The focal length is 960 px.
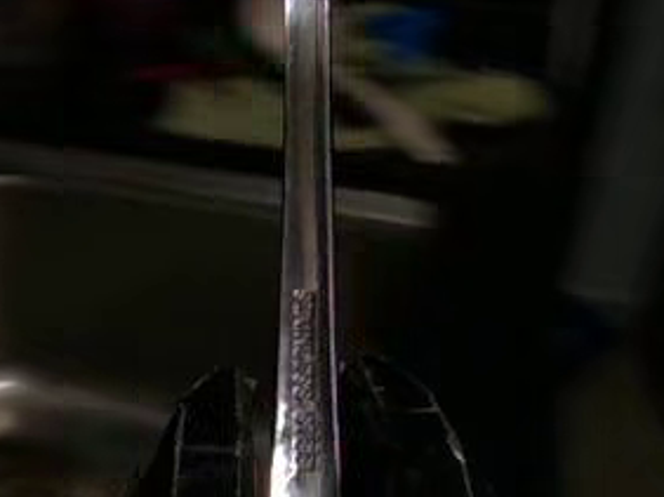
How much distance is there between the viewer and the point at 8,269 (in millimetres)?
625

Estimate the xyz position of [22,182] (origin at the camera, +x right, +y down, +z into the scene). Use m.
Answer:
(-0.203, -0.044, 0.609)

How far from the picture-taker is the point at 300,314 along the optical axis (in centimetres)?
10.8

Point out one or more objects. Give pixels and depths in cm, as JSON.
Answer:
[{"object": "steel fork", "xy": [300, 78], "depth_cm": 12.4}]

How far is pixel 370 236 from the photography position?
0.58 meters

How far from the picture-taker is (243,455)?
8.5 centimetres

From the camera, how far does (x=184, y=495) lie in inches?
3.12

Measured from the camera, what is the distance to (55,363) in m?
0.65

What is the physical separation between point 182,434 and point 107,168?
554 millimetres

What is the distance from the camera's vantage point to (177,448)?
86mm

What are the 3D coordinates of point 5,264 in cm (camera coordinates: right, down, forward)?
(-22.0, 1.0, 62.3)

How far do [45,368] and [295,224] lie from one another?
1.906ft

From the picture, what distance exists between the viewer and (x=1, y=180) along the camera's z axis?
607 mm
